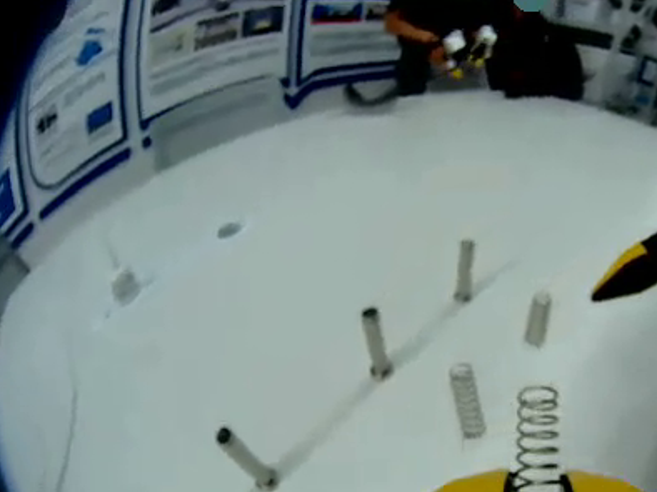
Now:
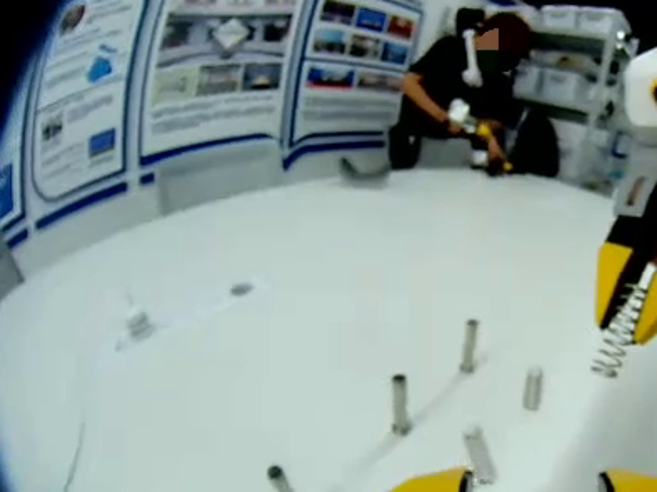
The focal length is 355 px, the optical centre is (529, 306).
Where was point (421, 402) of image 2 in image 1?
[404, 337]
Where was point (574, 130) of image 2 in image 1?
[598, 54]
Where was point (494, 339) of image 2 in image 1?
[494, 262]
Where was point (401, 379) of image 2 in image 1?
[373, 314]
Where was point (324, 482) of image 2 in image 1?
[292, 439]
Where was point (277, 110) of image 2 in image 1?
[282, 51]
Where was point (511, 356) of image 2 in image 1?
[515, 282]
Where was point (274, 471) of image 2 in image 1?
[223, 434]
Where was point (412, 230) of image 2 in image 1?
[417, 151]
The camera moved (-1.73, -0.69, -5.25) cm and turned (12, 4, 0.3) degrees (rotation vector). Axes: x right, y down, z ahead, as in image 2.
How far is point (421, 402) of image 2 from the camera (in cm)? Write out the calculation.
In image 1: (404, 337)
Lens distortion: too large to triangulate
Estimated depth ≈ 30.1 cm
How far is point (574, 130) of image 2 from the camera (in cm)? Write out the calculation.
In image 1: (598, 54)
Lens distortion: too large to triangulate
Estimated depth ≈ 248.3 cm
